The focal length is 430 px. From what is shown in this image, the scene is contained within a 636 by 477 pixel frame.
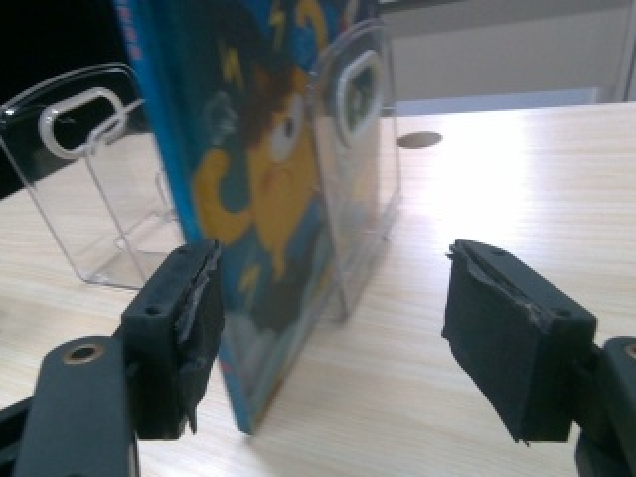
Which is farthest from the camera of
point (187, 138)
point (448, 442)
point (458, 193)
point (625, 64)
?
point (625, 64)

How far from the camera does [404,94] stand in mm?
1577

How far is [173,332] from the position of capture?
7.1cm

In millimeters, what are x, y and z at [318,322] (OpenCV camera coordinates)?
(0, 52, 265)

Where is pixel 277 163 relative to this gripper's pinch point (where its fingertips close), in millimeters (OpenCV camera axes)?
(-20, -38, 67)

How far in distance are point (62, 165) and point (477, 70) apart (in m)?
1.442

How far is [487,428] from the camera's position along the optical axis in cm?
19.3

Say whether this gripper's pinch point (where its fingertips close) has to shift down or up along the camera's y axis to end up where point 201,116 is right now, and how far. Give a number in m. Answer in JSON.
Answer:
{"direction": "up", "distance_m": 0.044}

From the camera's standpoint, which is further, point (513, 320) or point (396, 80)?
point (396, 80)

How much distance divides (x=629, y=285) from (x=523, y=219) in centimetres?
8.5

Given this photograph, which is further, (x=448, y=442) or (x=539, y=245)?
(x=539, y=245)

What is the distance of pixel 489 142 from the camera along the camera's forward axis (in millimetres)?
444

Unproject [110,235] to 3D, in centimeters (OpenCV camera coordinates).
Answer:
(-17.6, -0.3, 35.7)

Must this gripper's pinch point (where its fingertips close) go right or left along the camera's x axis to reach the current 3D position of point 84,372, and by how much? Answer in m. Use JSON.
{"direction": "left", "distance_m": 0.036}

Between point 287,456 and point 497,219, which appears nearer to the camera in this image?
point 287,456

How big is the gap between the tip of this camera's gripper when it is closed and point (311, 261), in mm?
123

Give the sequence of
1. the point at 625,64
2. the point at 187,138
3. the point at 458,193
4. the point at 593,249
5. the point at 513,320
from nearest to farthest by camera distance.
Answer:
the point at 513,320 → the point at 187,138 → the point at 593,249 → the point at 458,193 → the point at 625,64

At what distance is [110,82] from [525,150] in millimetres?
374

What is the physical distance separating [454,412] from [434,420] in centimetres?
1.0

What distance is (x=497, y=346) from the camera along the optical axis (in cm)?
8.2

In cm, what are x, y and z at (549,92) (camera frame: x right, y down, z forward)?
(74.4, -47.1, 142.5)

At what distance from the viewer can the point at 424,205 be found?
360 mm

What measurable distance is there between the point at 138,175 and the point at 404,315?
8.54 inches

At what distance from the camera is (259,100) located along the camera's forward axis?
0.159 m

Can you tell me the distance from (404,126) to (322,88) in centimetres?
34.8

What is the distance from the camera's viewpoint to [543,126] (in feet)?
1.495

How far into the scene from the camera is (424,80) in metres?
1.530
